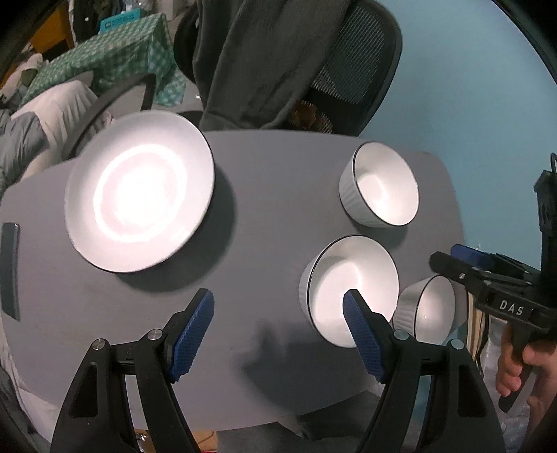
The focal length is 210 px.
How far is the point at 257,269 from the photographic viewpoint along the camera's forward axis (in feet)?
0.726

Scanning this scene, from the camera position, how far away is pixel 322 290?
0.746 feet

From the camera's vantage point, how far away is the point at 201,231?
0.701 ft

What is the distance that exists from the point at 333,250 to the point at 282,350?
124 millimetres

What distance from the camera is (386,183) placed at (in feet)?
0.862

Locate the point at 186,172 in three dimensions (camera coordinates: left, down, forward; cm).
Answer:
(9.5, -6.5, 20.3)

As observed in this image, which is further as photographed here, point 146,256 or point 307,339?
point 307,339

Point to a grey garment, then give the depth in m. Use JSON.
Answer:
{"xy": [279, 63], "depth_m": 0.293}

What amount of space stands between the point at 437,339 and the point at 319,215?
244mm

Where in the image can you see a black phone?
[9,272]

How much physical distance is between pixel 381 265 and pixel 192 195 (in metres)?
0.208

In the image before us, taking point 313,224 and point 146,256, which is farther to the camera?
point 313,224

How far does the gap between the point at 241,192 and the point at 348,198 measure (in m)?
0.123

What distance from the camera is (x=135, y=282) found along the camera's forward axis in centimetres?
18.5

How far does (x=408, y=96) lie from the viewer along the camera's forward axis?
0.382 metres

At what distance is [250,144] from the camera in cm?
24.7

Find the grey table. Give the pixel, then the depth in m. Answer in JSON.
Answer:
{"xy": [265, 216], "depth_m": 0.234}

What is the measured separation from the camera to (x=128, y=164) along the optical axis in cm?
18.8

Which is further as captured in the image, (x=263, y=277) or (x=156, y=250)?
(x=263, y=277)

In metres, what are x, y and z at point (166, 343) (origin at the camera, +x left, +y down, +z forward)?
(0.042, 0.041, 0.066)
